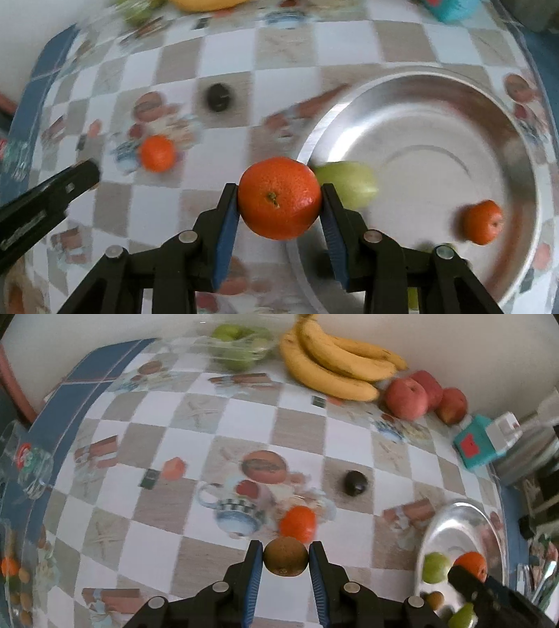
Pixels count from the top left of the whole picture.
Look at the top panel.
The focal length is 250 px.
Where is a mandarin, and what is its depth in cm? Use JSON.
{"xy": [279, 197], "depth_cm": 10.1}
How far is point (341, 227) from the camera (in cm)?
8.6
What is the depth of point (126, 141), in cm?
26.1
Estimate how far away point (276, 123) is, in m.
0.229
